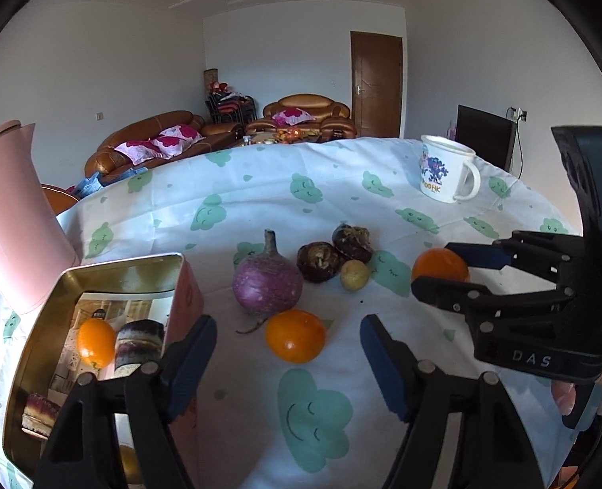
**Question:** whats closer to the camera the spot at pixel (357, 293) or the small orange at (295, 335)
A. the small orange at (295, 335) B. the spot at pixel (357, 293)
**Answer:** A

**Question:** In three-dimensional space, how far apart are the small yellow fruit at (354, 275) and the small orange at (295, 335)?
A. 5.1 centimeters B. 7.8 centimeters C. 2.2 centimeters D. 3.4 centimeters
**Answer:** B

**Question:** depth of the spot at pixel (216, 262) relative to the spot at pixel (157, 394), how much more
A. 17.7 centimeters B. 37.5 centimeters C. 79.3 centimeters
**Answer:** A

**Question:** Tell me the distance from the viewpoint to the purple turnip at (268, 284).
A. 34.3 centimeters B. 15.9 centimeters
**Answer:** B

